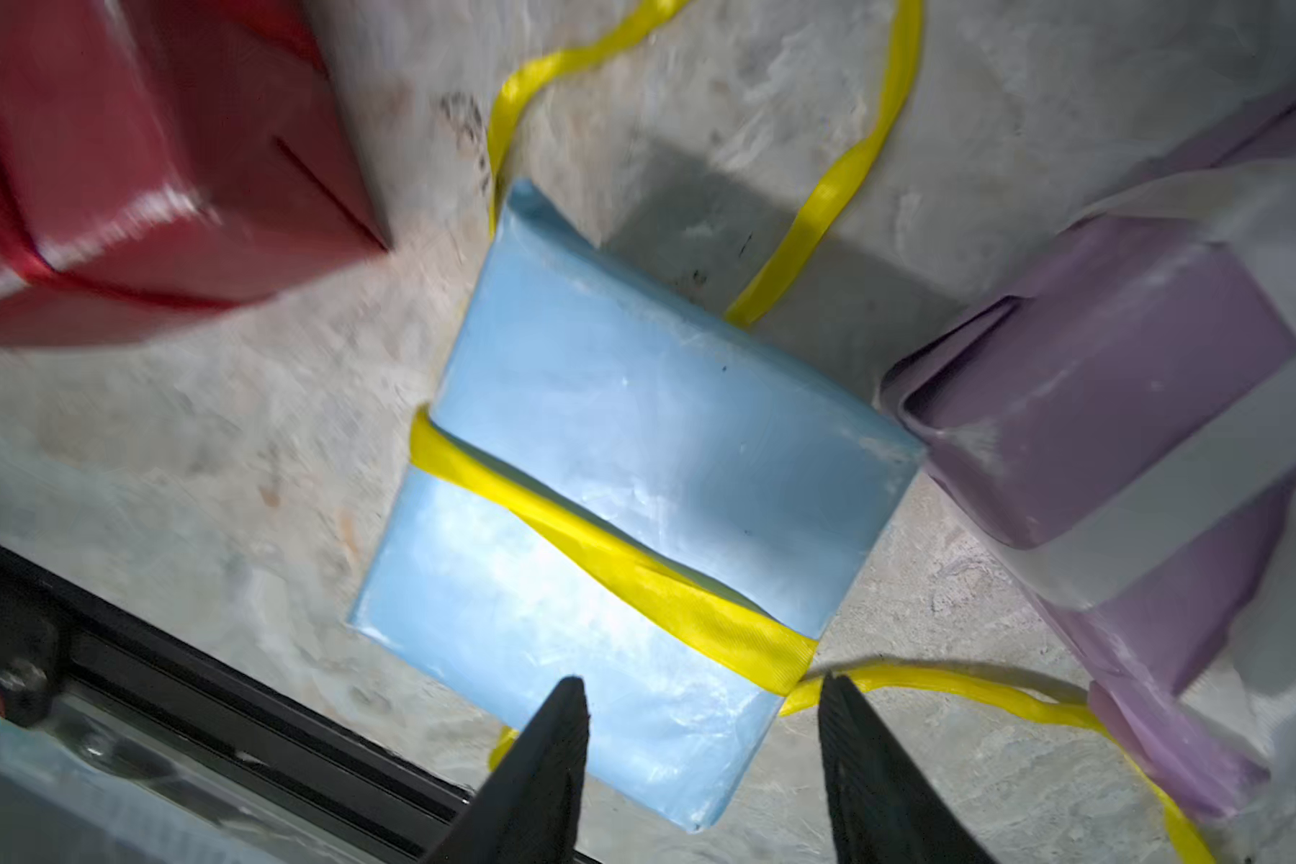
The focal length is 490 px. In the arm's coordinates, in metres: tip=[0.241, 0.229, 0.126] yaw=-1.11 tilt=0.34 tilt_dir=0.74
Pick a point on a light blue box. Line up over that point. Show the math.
Light blue box: at (625, 418)
Going straight down, the gripper lands at: (710, 594)
Gap right in the picture: about -0.025 m
Gap up in the picture: about 0.047 m
Picture right, in the arm's axes = (cos(yaw), sin(yaw)) = (cos(-1.11), sin(-1.11)) = (0.445, -0.896)
Picture up, in the arm's axes = (-sin(yaw), cos(yaw)) = (0.896, 0.445)
Move = gap right * picture right + gap up * picture up = -0.025 * (0.445, -0.896) + 0.047 * (0.896, 0.445) = (0.031, 0.043) m
Target = tip + move = (0.241, 0.229) + (0.031, 0.043) = (0.272, 0.272) m
Distance to move = sqrt(0.031^2 + 0.043^2) = 0.053 m
Lined up before the move (within 0.02 m)? 0.053 >= 0.02, so no
